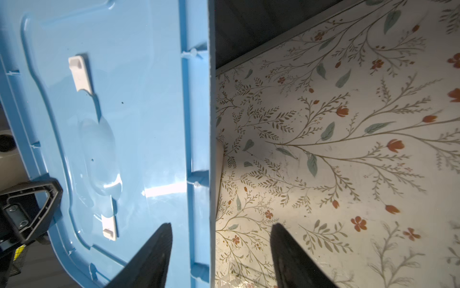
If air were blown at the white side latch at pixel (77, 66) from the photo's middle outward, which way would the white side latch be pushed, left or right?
left

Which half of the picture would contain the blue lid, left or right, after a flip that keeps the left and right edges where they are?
left

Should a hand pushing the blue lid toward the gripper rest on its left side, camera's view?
yes

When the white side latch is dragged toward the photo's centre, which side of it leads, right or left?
right

